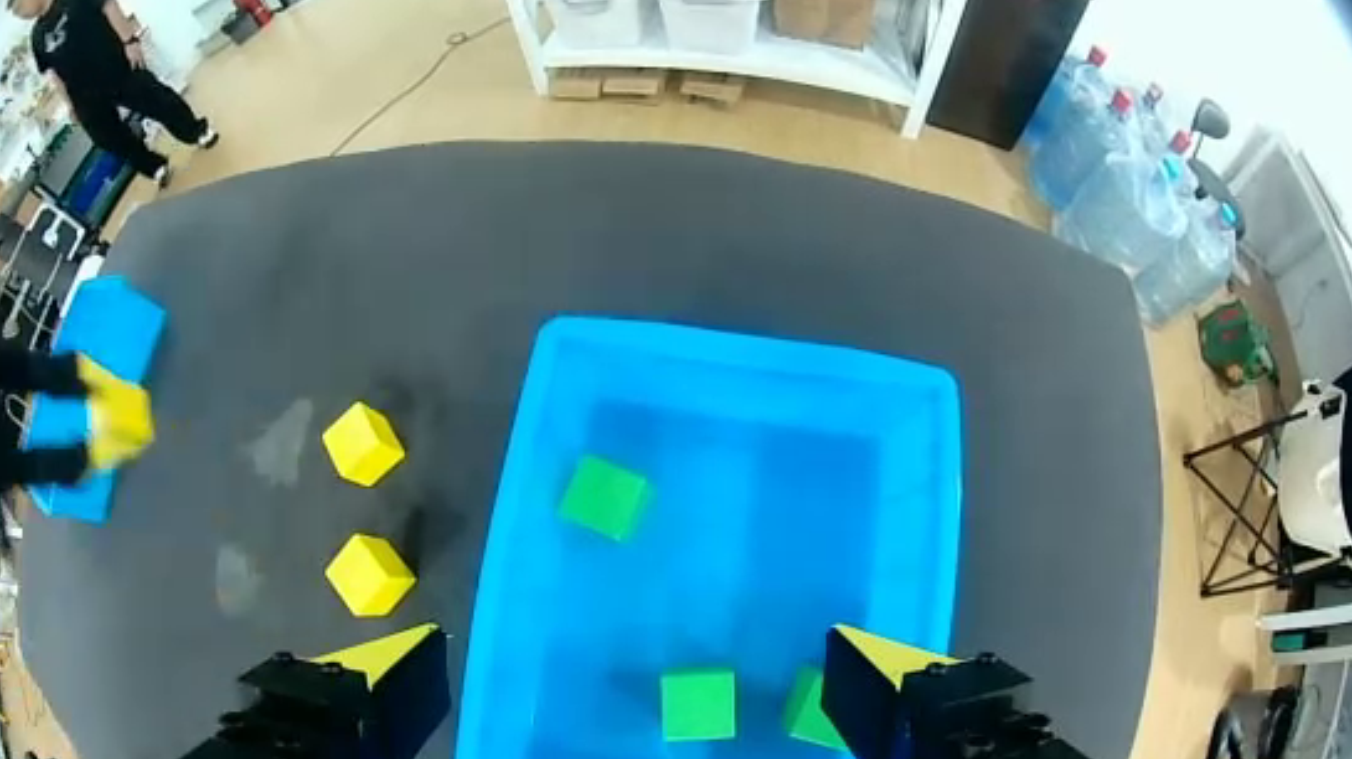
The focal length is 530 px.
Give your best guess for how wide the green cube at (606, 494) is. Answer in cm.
The green cube at (606, 494): about 3.2 cm.

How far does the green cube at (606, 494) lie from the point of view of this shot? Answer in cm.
Close to 22.1 cm.

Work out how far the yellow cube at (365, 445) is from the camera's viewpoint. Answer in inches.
Maybe 9.6 in.

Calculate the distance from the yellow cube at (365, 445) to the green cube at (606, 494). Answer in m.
I get 0.133 m.

